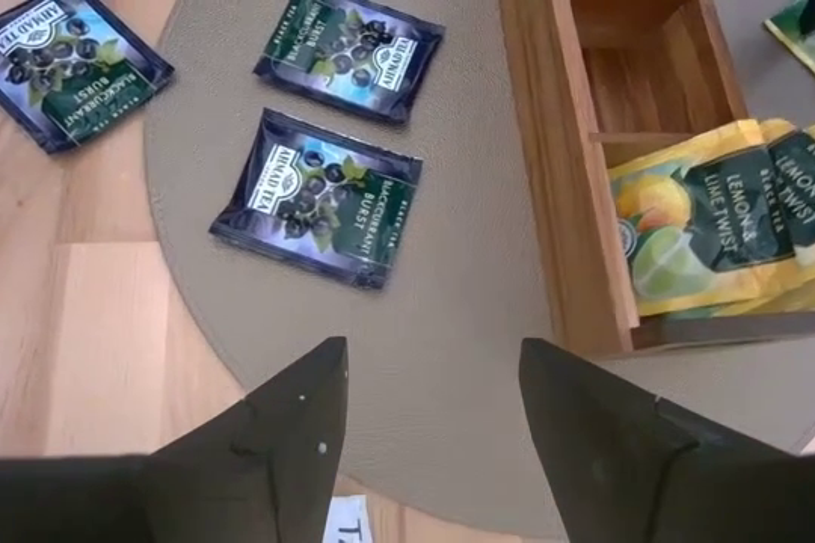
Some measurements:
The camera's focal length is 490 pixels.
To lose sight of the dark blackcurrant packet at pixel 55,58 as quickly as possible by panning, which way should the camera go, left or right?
right
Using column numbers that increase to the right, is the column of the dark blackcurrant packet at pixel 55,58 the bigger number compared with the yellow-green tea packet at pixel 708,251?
no
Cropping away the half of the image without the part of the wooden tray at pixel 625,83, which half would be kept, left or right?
right
